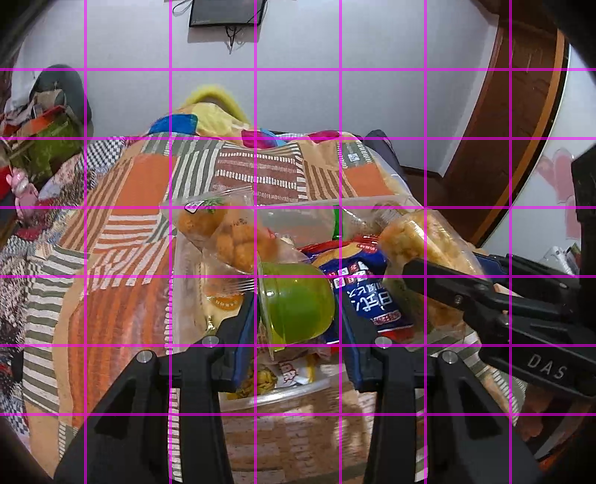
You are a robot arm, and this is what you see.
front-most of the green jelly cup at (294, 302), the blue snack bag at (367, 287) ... green jelly cup
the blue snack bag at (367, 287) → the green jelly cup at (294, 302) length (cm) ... 7.2
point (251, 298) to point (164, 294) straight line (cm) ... 15.3
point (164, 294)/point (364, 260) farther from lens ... point (164, 294)
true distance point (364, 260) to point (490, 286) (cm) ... 9.7
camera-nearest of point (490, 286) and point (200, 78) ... point (490, 286)
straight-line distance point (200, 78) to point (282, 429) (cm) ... 148.1
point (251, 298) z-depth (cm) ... 10.1
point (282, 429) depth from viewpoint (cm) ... 12.9
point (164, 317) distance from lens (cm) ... 18.4
